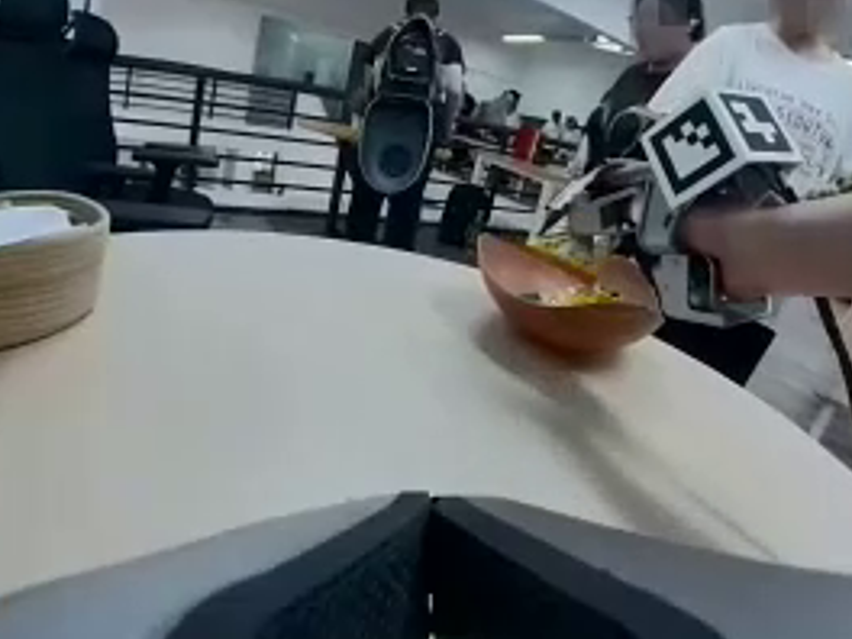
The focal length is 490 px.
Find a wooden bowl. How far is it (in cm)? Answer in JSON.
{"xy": [585, 330], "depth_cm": 50.0}
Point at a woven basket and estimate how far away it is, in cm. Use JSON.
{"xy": [24, 292], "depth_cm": 32.5}
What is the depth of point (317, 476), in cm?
30.0
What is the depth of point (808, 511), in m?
0.33
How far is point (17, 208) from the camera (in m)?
0.36
